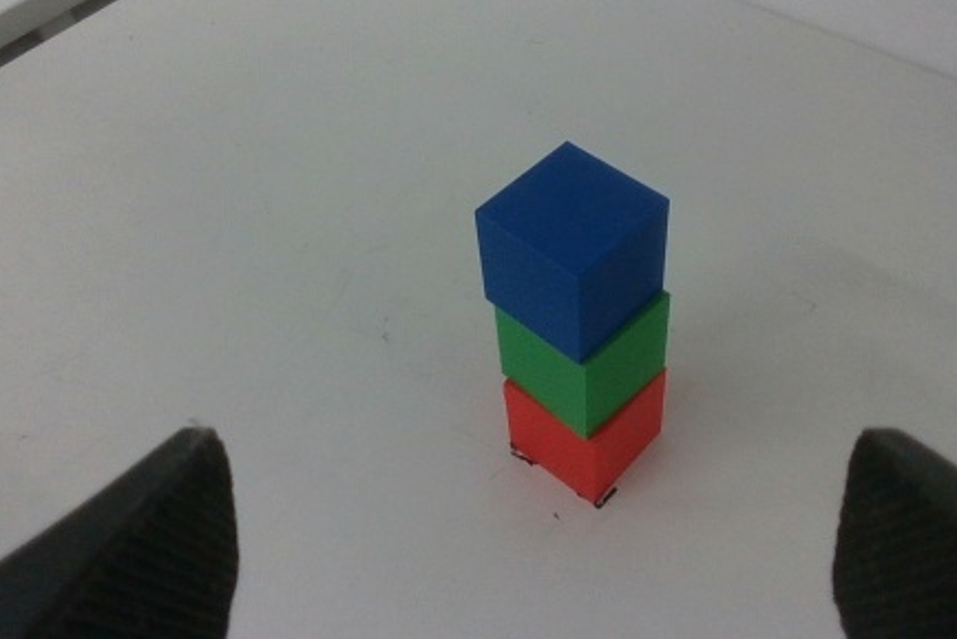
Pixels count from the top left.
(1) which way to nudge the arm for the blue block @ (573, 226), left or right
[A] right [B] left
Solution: [A] right
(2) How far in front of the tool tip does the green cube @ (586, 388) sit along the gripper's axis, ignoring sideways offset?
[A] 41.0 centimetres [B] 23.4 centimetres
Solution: [B] 23.4 centimetres
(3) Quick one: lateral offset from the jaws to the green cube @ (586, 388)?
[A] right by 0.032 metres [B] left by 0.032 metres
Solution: [A] right by 0.032 metres
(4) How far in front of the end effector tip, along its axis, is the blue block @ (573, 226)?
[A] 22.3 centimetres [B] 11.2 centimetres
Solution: [A] 22.3 centimetres
